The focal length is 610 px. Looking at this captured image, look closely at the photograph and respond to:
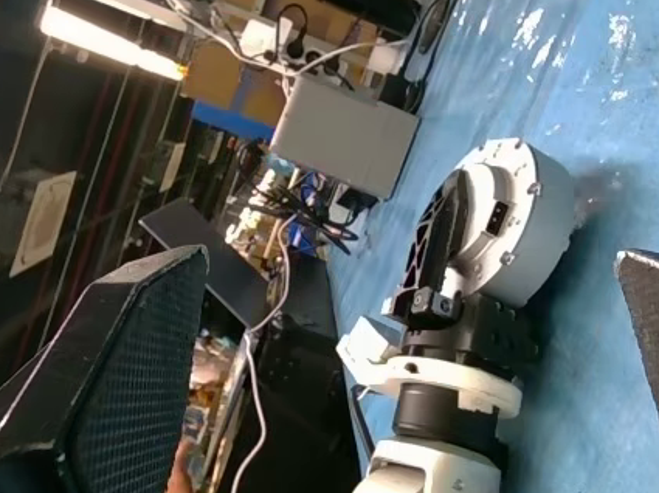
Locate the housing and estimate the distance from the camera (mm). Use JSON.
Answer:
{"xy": [520, 211], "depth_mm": 266}

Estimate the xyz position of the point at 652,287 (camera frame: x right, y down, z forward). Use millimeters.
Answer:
(49, 6, 91)

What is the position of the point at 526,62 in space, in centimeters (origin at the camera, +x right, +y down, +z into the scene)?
(15.3, -14.3, 46.1)

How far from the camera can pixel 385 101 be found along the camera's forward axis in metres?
0.858

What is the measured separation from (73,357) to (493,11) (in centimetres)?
63.6

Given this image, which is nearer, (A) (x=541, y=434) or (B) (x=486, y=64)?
(A) (x=541, y=434)

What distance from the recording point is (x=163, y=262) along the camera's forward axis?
9.4 centimetres

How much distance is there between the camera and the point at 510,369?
275mm

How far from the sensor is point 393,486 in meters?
0.256

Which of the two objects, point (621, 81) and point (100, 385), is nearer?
point (100, 385)

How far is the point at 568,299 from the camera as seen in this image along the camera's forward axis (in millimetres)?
286

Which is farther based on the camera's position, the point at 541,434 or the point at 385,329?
the point at 385,329

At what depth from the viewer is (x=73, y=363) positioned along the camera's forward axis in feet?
0.221

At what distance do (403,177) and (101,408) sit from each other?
0.695m

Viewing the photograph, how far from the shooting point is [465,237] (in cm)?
28.8

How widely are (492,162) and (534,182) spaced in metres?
0.042

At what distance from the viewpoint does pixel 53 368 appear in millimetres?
68

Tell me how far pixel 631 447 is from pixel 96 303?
20.3 cm
